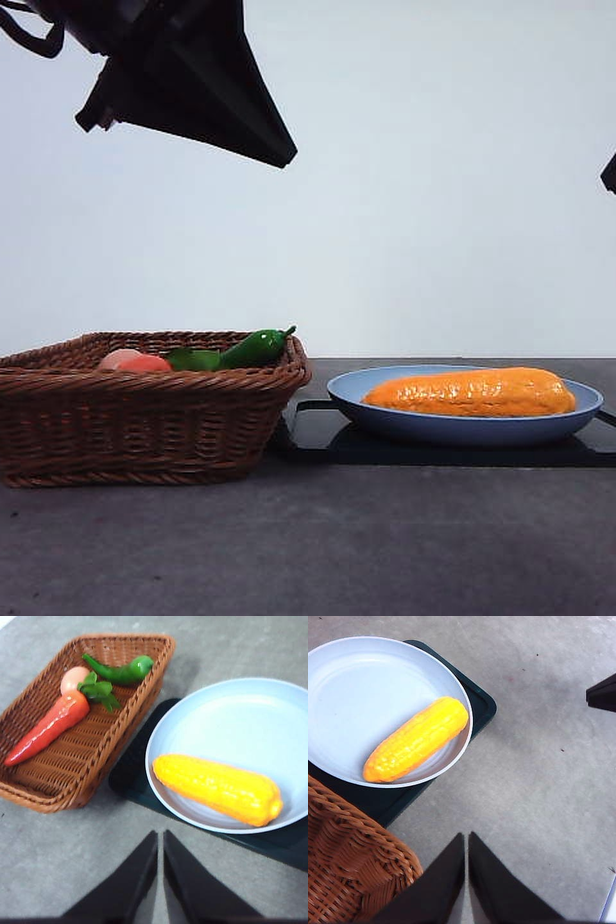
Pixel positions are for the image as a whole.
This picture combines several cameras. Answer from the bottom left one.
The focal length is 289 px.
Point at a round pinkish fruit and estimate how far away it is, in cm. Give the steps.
Pixel: (74, 678)
Edges: (60, 693), (82, 666)
Size in pixels = sqrt((82 - 60)**2 + (693 - 666)**2) = 35 px
Actual size ~ 5.1 cm
Distance from the camera = focal length * actual size / size in pixels = 289 * 5.1 / 35 = 42.1 cm
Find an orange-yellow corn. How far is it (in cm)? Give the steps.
Pixel: (217, 788)
Edges: (152, 769), (282, 807)
Size in pixels = sqrt((282 - 152)**2 + (807 - 769)**2) = 135 px
Actual size ~ 12.9 cm
Distance from the camera = focal length * actual size / size in pixels = 289 * 12.9 / 135 = 27.6 cm
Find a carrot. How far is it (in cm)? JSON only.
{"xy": [48, 728], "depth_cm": 38.5}
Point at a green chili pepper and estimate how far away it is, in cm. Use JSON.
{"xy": [118, 671], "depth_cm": 41.0}
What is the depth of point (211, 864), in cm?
26.6
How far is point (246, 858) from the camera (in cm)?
26.1
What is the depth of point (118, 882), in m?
0.080
